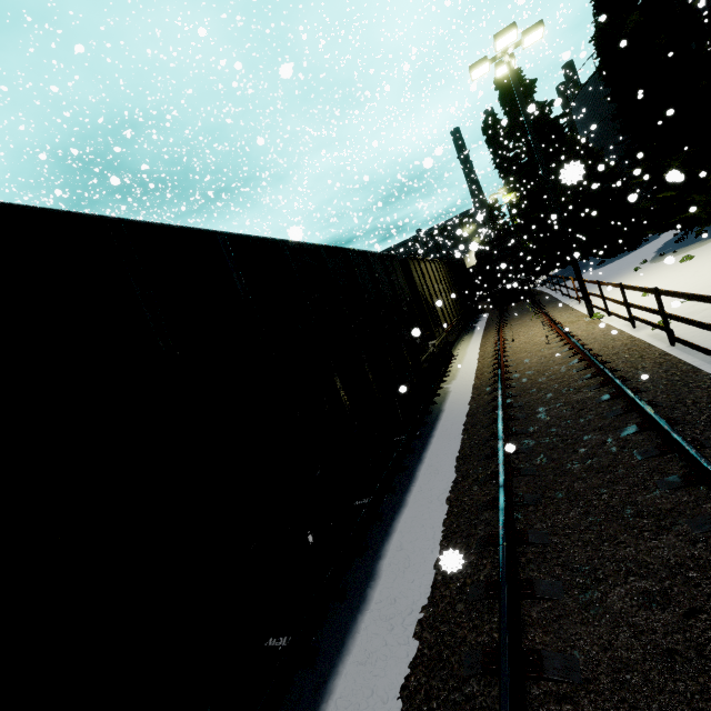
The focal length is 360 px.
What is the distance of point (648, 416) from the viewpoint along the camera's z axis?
17.0ft

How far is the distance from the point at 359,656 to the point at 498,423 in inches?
177

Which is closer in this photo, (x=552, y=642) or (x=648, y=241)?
(x=552, y=642)

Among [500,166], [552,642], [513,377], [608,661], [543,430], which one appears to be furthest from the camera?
[500,166]

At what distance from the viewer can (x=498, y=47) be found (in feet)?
38.6

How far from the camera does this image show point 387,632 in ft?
11.5

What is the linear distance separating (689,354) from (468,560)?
6.83 meters

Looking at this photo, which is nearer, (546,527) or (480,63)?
(546,527)

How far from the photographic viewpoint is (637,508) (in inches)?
149

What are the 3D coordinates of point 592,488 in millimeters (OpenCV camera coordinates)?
(2890, 1618, 4332)

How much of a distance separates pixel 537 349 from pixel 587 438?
22.0 feet

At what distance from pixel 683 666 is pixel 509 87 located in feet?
114

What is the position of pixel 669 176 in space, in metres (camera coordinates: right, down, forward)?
(5.09, -2.91, 5.77)

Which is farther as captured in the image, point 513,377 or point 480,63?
point 480,63

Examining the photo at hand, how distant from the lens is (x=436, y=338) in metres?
11.7

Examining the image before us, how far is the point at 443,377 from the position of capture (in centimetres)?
1247

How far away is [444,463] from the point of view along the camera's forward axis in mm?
6508

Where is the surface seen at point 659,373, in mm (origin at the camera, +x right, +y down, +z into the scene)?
(5676, 342, 6641)

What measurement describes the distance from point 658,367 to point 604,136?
93.0 feet

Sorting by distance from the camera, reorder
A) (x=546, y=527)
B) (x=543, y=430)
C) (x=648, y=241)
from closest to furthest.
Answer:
(x=546, y=527) < (x=543, y=430) < (x=648, y=241)

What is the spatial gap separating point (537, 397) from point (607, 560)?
478 centimetres

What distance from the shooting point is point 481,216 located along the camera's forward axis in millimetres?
5000

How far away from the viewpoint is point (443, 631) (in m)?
3.30
